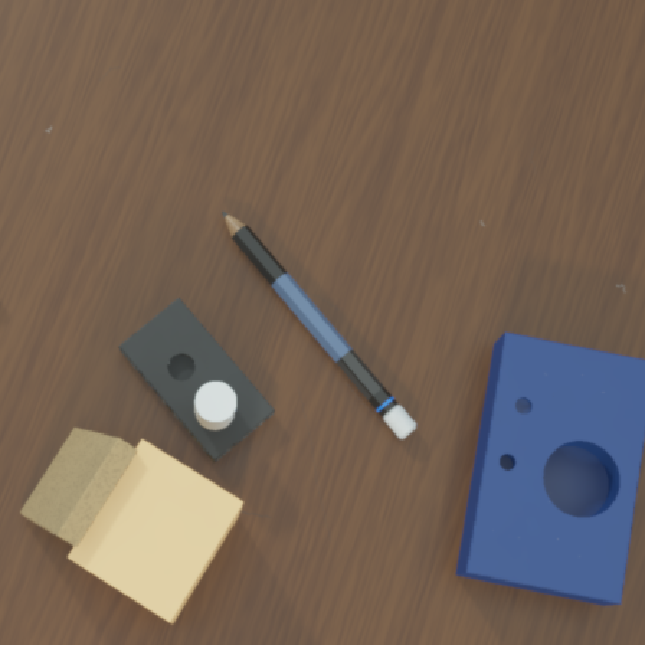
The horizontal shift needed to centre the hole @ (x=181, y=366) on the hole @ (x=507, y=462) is 13.6 centimetres.
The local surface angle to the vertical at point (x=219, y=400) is 90°.
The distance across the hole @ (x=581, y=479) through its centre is 3.1 centimetres.
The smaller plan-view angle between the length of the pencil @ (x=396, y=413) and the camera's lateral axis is 50°.
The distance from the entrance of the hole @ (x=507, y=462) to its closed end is 0.7 centimetres.
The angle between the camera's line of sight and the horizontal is 77°.
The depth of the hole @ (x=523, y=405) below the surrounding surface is 0.3 centimetres.
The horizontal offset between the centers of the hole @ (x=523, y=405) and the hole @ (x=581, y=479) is 3.6 centimetres.
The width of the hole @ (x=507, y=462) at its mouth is 0.7 centimetres.
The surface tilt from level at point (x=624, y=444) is 0°.
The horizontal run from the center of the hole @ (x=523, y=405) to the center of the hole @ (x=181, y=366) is 13.9 centimetres.
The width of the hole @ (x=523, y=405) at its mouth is 0.7 centimetres.
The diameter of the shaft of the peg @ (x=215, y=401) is 1.6 centimetres.
